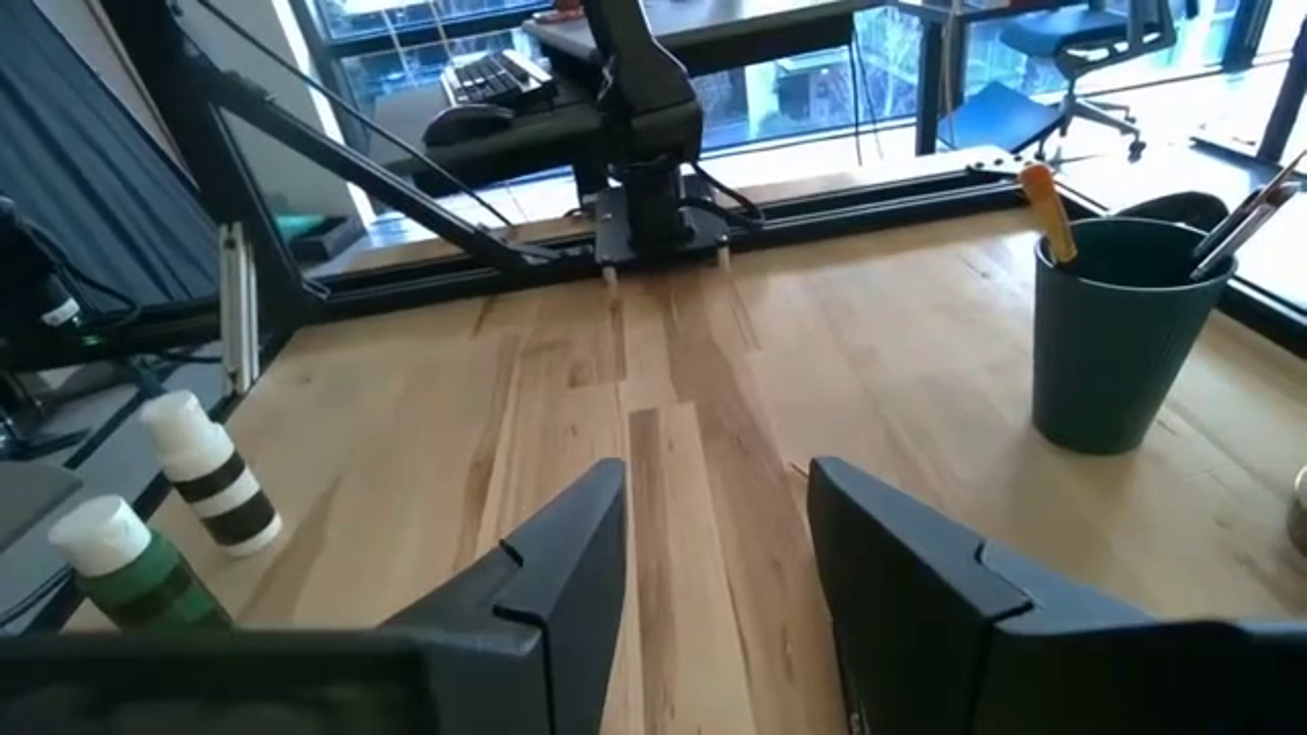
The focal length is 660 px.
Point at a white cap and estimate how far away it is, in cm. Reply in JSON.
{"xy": [103, 531], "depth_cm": 26.6}
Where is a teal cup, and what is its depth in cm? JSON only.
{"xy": [1124, 309], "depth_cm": 29.4}
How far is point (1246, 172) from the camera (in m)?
2.551
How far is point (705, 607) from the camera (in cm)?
31.0
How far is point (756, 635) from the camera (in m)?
0.294
